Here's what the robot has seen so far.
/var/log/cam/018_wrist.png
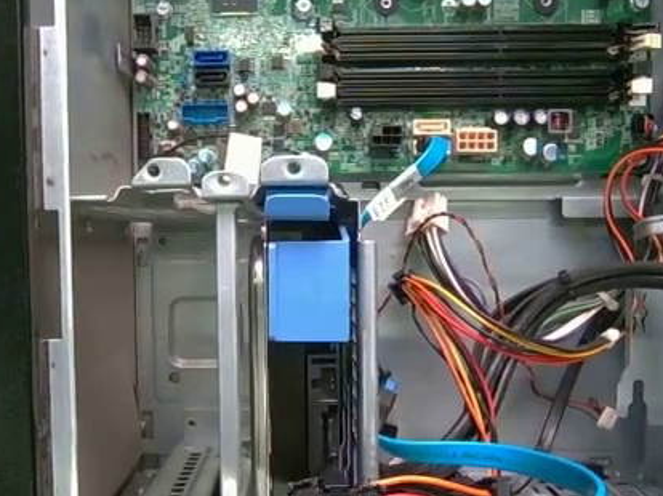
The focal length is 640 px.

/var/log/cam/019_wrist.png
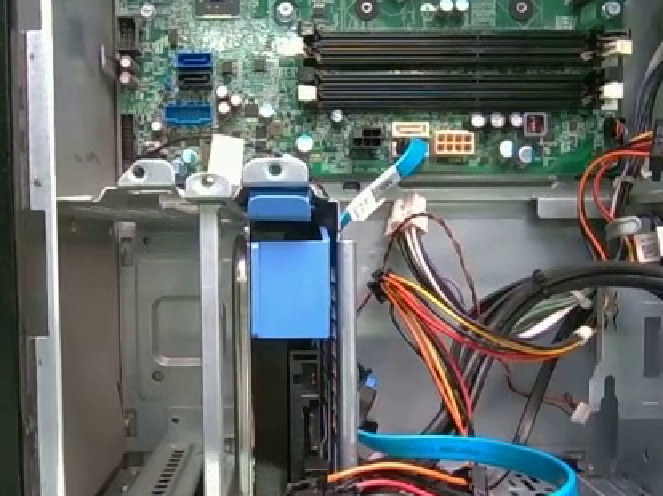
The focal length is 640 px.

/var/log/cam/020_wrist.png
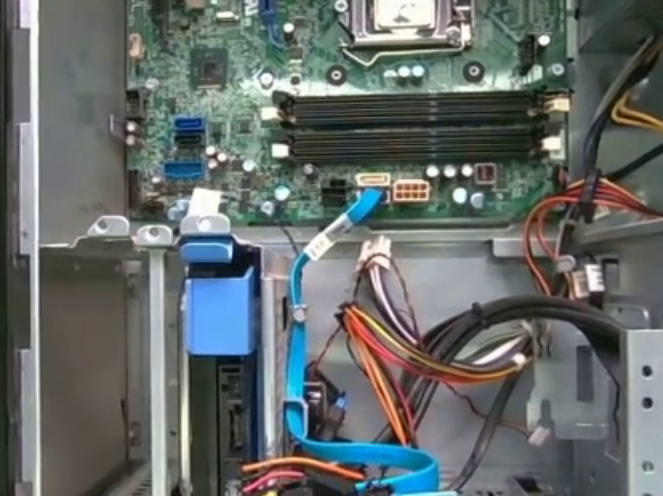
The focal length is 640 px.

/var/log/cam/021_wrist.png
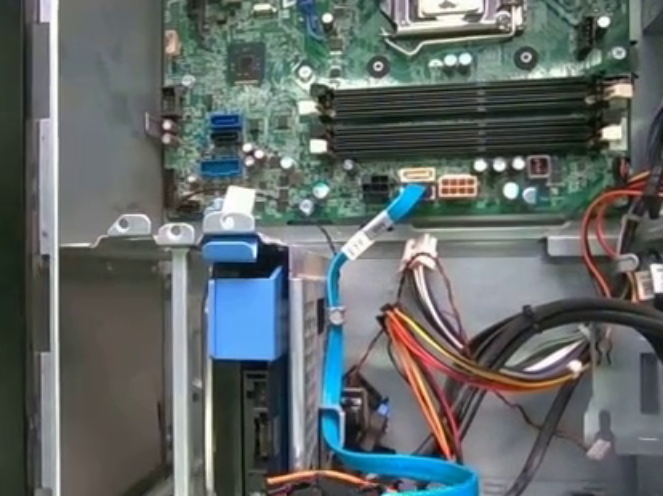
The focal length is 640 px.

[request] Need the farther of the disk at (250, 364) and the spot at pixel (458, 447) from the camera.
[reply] the spot at pixel (458, 447)
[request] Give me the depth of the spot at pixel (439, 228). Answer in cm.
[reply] 34.7 centimetres
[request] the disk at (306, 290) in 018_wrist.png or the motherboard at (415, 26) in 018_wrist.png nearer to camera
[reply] the disk
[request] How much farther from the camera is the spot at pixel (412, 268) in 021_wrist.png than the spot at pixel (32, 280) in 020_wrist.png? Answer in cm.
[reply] 12.7 centimetres
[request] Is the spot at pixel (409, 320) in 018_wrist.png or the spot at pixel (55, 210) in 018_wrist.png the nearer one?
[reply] the spot at pixel (55, 210) in 018_wrist.png
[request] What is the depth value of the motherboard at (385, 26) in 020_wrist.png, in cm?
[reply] 35.7 centimetres
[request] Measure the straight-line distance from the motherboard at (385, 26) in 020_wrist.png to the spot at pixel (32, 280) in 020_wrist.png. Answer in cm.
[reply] 23.9 centimetres
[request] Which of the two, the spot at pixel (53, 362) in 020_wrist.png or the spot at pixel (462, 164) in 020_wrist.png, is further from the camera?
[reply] the spot at pixel (462, 164) in 020_wrist.png
